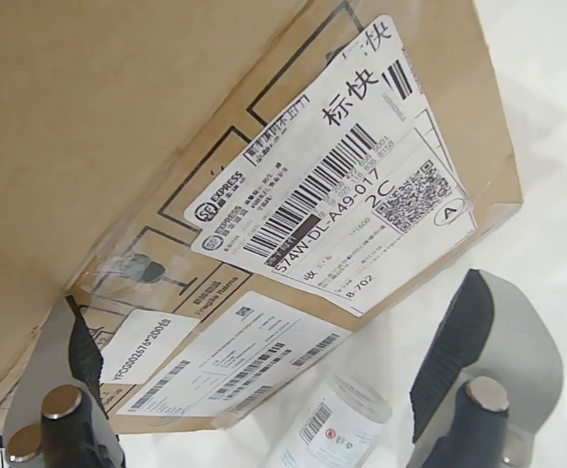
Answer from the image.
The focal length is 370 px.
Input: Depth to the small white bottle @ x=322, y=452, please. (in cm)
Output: 18.8
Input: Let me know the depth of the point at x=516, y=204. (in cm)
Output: 18.0
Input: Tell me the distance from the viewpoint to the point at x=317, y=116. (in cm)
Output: 10.3
